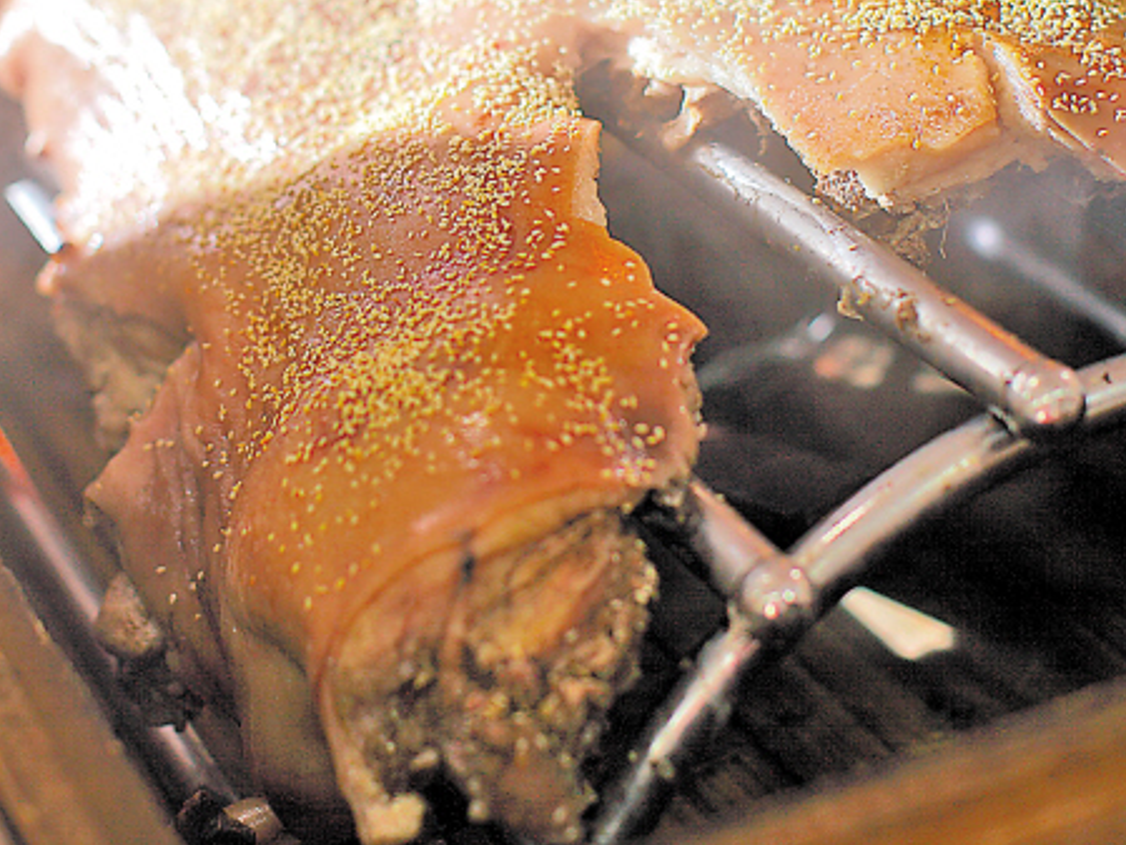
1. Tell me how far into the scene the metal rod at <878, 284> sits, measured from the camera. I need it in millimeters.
940 millimeters.
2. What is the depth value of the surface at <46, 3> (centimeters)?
115.2 centimeters.
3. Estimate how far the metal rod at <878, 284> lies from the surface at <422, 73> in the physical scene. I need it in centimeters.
21.2 centimeters.
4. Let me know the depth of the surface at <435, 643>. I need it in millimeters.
888 millimeters.
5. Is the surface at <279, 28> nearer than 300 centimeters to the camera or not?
Yes.
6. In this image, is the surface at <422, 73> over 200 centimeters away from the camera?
No.
